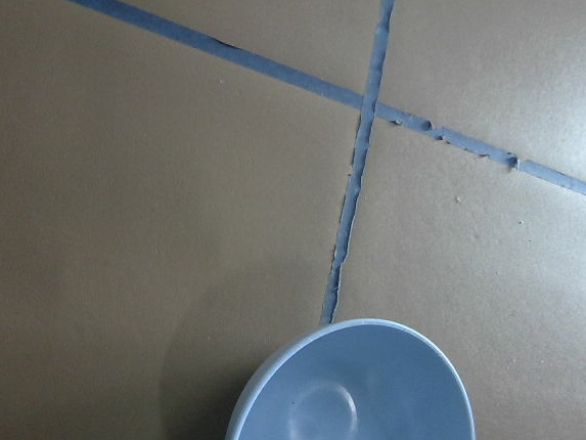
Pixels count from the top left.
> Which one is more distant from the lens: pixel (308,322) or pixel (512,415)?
Pixel (512,415)
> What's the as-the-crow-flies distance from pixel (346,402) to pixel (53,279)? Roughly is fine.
Around 170 millimetres
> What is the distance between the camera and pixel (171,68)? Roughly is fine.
Around 262 millimetres
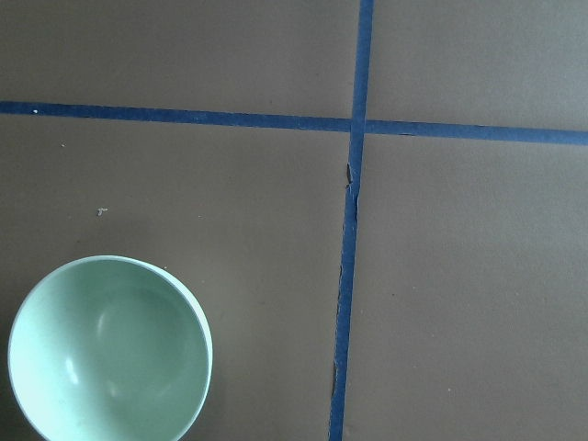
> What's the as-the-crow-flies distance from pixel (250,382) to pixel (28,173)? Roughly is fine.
Around 240 millimetres
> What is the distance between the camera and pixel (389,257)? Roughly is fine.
Around 319 millimetres
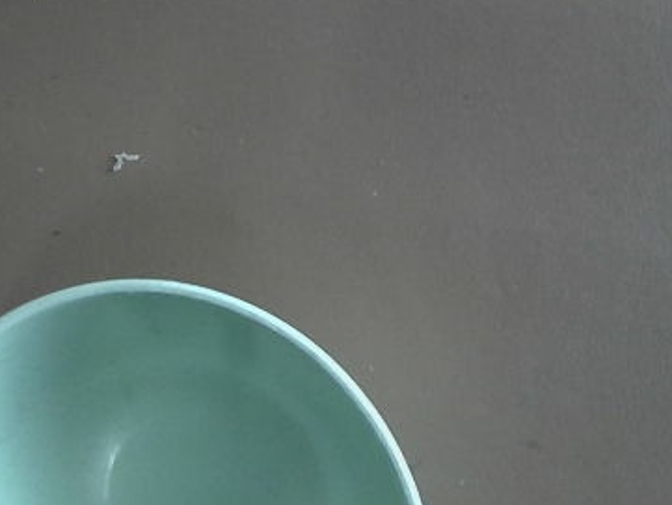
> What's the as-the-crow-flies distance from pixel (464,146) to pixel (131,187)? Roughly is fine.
Around 100 millimetres
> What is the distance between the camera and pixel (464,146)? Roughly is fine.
Around 246 millimetres
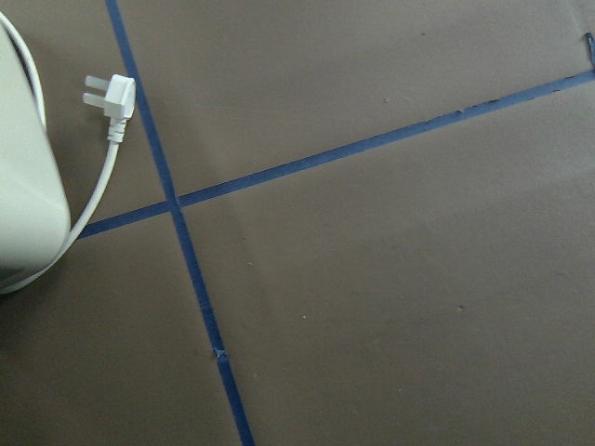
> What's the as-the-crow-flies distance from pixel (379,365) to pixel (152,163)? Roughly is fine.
Around 261 millimetres
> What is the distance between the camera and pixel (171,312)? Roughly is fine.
Around 366 millimetres
